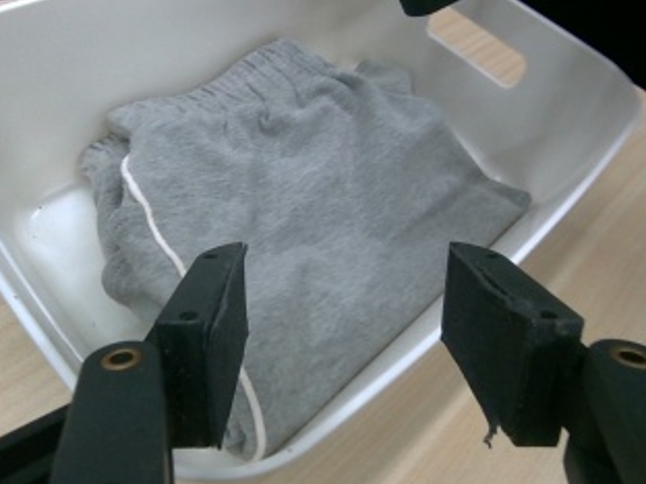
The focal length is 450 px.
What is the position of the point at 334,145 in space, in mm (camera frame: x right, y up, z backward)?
(6, 52, -245)

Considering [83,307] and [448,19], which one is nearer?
[83,307]

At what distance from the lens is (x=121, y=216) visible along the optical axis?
163 millimetres

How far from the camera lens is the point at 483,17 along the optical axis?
0.879 feet

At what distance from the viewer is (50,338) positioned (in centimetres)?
11.3

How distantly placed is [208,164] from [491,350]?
0.153 meters

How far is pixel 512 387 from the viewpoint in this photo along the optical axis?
0.247 feet

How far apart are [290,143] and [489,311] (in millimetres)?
178

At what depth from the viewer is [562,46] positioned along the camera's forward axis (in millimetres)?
243

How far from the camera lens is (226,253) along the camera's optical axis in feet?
0.318

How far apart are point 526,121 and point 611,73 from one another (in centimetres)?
5.2

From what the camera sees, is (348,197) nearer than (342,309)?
No

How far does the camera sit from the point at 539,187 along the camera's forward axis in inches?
11.08

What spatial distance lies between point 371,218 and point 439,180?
2.32 inches

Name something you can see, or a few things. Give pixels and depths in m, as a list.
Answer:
- garment (317, 172): 0.233 m

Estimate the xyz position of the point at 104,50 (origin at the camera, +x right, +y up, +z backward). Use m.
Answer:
(-0.106, 0.092, -0.213)

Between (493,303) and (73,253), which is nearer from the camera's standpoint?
(493,303)

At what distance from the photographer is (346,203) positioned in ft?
0.798
